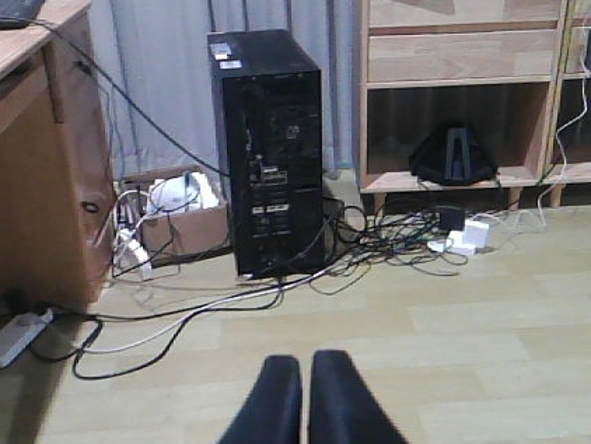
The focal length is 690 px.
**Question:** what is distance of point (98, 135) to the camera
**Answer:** 1.95 m

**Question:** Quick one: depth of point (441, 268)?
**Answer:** 1.97 m

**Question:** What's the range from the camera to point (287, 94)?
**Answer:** 1.72 m

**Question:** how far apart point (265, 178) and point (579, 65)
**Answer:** 1.01 m

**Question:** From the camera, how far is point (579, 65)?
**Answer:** 2.05 m

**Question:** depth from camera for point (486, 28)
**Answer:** 1.99 m

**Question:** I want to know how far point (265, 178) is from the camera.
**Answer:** 1.82 m

